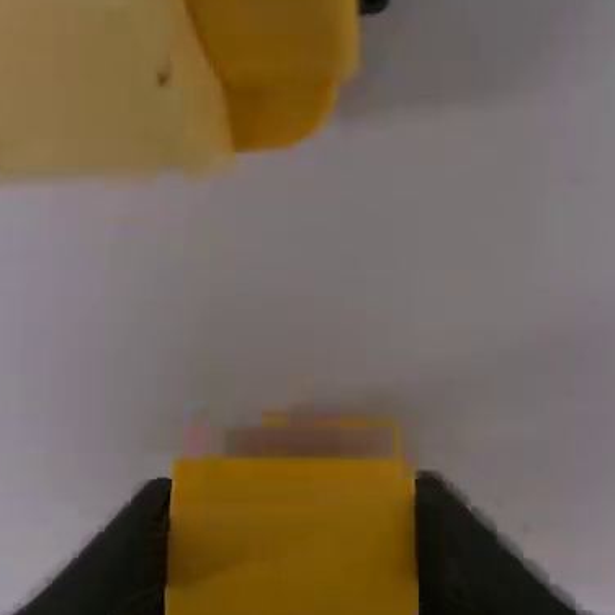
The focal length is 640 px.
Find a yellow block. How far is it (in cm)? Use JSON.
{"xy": [291, 579], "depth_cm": 7.9}
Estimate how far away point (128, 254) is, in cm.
8.5
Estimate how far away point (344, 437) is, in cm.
9.6
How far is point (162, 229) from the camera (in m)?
0.08
